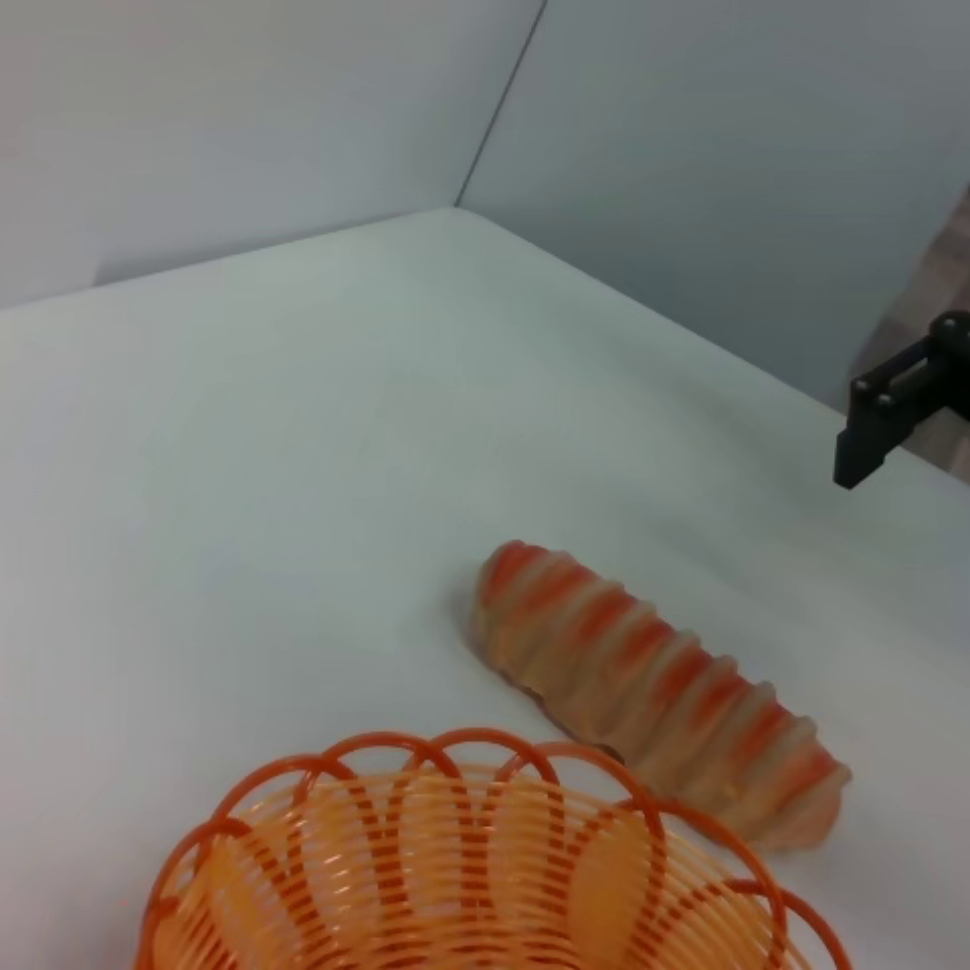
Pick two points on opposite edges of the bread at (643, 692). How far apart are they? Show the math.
Physical span ≈ 13.2 cm
Edges: (477, 581), (833, 819)
Apparent span = √((833 - 477)² + (819 - 581)²) = 428 px
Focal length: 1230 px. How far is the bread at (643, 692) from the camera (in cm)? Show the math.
Distance from the camera = focal length × physical span / apparent span = 1230 × 13.2 / 428 = 37.9 cm
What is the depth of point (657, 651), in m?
0.390
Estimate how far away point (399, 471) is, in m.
0.514
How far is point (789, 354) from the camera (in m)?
0.839
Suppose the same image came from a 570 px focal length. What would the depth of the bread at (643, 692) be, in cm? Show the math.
Distance from the camera = focal length × physical span / apparent span = 570 × 13.2 / 428 = 17.6 cm
